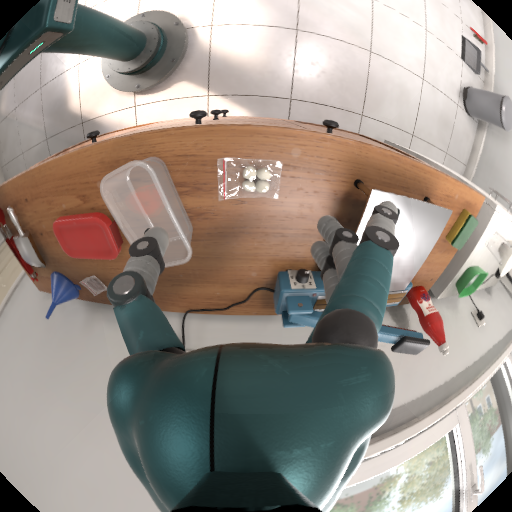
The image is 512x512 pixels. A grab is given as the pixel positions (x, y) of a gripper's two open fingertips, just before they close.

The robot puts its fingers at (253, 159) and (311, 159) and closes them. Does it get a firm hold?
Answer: No

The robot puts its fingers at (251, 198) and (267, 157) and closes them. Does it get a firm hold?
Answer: Yes

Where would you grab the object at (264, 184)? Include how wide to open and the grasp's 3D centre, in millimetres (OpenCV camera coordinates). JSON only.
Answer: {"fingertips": [[234, 175], [277, 180]], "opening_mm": 59, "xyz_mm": [0, -106, 261]}

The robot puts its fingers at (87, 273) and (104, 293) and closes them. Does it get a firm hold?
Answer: Yes

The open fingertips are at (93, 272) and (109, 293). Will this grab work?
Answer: No

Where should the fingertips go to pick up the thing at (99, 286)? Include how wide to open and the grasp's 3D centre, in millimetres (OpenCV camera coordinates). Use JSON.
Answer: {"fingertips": [[88, 275], [102, 291]], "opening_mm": 63, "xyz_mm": [-412, 72, 400]}

